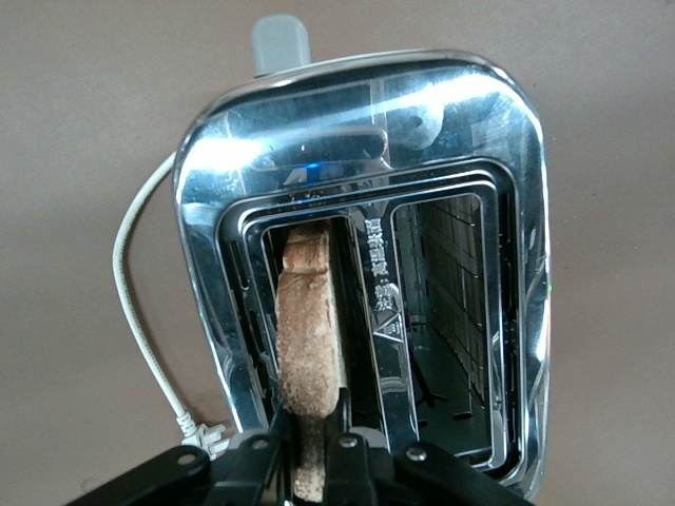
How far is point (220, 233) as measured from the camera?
6.15 inches

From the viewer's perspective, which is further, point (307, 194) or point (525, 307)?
point (525, 307)

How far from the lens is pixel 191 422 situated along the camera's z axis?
1.271 ft

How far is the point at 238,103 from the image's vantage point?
0.144m

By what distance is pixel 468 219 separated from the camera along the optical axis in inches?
6.84

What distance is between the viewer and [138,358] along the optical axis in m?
0.369

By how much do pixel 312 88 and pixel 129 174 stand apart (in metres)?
0.237

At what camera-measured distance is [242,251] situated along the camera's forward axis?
0.160 metres

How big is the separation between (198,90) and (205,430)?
30.6cm

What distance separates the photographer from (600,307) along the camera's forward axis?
15.31 inches

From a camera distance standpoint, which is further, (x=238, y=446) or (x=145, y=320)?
(x=145, y=320)

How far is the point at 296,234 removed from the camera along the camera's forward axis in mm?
158

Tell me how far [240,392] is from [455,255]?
0.121 meters

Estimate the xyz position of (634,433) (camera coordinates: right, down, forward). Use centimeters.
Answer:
(31.8, 19.1, 44.0)

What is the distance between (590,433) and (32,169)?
0.582m

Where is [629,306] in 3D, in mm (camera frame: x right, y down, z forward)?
(278, 47, 391)

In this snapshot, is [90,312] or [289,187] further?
[90,312]
